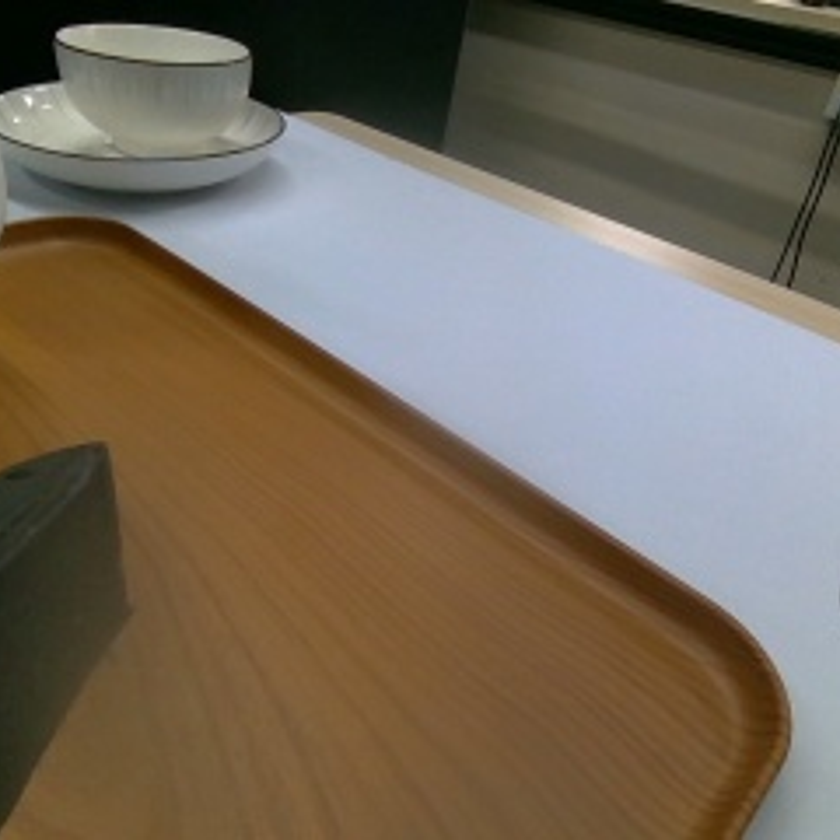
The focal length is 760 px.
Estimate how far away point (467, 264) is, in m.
0.418
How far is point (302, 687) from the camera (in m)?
0.186
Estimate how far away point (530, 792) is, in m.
0.171
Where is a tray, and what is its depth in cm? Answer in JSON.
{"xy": [404, 666], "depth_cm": 19.5}
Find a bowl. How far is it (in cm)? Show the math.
Pixel: (155, 78)
Edge pixels: (64, 89), (246, 89)
Apparent size = 246 - 64 = 182 px
Actual size: about 10.3 cm
Depth = focal length * actual size / apparent size = 760 * 10.3 / 182 = 43.0 cm
